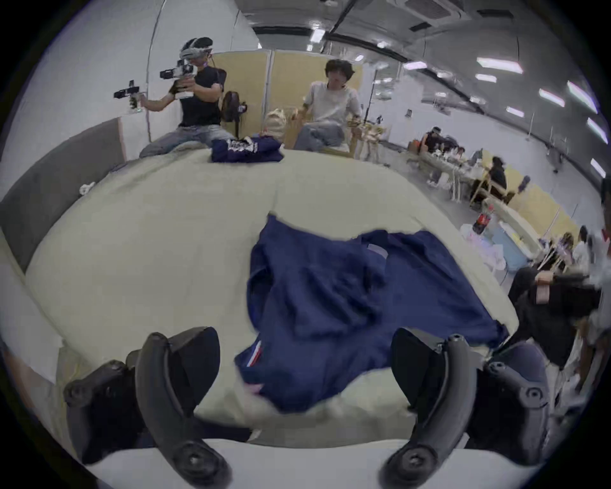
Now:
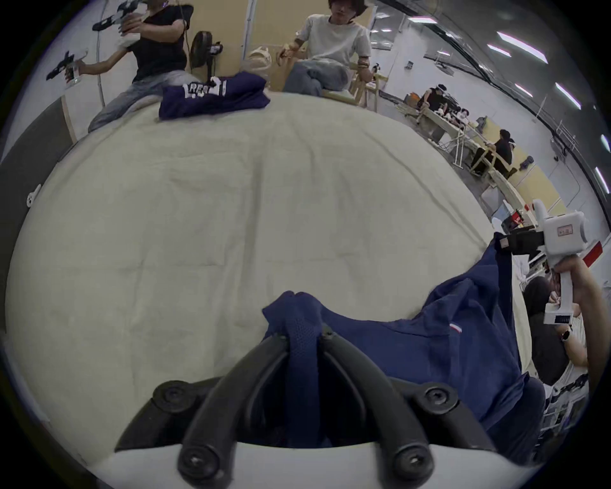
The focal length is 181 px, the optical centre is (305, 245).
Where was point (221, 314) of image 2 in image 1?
[255, 235]
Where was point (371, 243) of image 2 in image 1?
[328, 220]
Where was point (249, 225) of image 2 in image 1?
[271, 211]
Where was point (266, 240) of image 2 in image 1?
[278, 215]
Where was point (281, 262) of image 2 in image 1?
[283, 222]
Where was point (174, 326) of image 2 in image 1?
[232, 238]
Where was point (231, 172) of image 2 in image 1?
[263, 192]
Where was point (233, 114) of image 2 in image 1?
[261, 164]
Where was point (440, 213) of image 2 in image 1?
[386, 214]
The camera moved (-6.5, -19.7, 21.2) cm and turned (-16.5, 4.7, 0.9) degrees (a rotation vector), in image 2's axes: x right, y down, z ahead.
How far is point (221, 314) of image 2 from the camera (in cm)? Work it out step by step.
Match in image 1: (255, 235)
Lens distortion: too large to triangulate
Depth by eye ≈ 15.3 cm
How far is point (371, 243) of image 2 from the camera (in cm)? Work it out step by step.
Match in image 1: (328, 220)
Lens distortion: small
With the camera's turn undone = (328, 220) rotated by (16.5, -4.7, -0.9) degrees = (313, 163)
Disparity in y = 163 - 243 = -80 px
Pixels from centre = 163 - 245 = -82 px
Depth = (focal length · move down - pixels from centre · move ahead) / disparity = (181 · (-19.7) - (-82) · 21.2) / (-80) = (-3565.7 - (-1738.4)) / (-80) = -1827.3 / (-80) = 22.8 cm
